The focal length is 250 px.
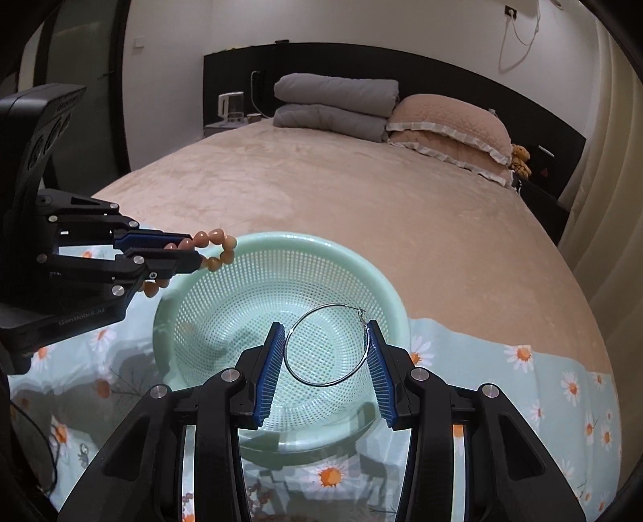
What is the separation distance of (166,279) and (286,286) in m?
0.159

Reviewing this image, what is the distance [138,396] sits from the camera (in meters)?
0.173

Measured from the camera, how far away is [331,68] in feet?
4.013

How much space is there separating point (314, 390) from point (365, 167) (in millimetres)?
664

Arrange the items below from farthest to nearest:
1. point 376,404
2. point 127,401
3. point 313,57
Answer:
point 313,57 → point 127,401 → point 376,404

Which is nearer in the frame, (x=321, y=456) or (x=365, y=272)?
(x=321, y=456)

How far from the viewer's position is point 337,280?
0.267 meters

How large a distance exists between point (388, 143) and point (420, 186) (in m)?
0.588

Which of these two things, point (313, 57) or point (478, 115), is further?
point (313, 57)

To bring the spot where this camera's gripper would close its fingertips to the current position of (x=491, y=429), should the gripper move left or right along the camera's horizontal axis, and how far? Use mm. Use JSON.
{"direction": "right", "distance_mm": 45}

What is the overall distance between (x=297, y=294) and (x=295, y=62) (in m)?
1.744

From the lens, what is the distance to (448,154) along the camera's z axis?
3.305 ft

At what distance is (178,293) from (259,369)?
150 mm

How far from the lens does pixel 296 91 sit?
1.042 metres

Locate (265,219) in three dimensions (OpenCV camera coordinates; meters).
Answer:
(-0.095, -0.084, 0.416)

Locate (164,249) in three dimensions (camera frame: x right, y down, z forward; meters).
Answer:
(-0.097, -0.011, 0.132)

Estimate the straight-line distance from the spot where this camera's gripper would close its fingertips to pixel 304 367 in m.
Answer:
0.120

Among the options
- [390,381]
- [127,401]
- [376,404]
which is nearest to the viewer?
[390,381]

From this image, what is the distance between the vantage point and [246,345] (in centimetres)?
23.9

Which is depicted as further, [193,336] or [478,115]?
[478,115]

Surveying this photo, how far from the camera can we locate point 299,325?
0.265 metres

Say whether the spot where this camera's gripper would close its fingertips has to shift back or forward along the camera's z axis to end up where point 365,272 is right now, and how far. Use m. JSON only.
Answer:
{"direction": "forward", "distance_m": 0.111}

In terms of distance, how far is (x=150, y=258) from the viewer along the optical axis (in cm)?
12.3

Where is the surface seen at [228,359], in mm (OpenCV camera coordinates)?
(-92, 92, 226)

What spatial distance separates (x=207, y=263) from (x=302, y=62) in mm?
1755

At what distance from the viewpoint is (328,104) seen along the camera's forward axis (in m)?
1.052

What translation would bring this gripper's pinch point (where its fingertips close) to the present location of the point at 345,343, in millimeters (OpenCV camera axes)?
(26, 44, 123)
